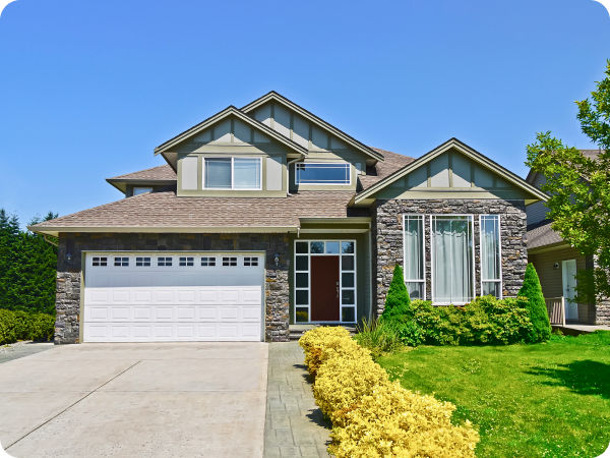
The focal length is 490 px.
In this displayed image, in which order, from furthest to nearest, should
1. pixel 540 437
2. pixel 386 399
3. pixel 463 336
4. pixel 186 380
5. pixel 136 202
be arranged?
pixel 136 202 → pixel 463 336 → pixel 186 380 → pixel 540 437 → pixel 386 399

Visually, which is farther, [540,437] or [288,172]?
[288,172]

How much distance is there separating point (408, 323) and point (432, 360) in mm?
2250

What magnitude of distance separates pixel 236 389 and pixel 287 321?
227 inches

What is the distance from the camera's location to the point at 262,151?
15836 mm

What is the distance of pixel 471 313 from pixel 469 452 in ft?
31.6

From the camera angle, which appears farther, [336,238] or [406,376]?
[336,238]

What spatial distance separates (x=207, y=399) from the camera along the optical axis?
7508 mm

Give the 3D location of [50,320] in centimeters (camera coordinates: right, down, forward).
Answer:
(-777, 278, 1498)

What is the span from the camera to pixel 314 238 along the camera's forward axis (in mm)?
15977

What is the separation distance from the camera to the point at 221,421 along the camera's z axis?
21.1 ft

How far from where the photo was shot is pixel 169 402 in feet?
24.1

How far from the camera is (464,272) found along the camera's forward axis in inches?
542

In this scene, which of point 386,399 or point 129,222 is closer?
point 386,399

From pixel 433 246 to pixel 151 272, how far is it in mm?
7979

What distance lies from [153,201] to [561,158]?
11.5 meters

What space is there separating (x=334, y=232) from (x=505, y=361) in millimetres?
7104

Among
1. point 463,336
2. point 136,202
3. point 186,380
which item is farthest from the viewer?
point 136,202

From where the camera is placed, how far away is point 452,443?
12.4ft

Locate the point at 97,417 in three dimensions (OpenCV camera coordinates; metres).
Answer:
(-2.79, 2.53, 6.58)

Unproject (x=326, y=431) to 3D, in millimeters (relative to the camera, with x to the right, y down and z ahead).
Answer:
(270, 2491, 6059)

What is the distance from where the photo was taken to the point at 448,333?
41.4 ft

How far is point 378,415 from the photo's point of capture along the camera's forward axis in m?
4.45
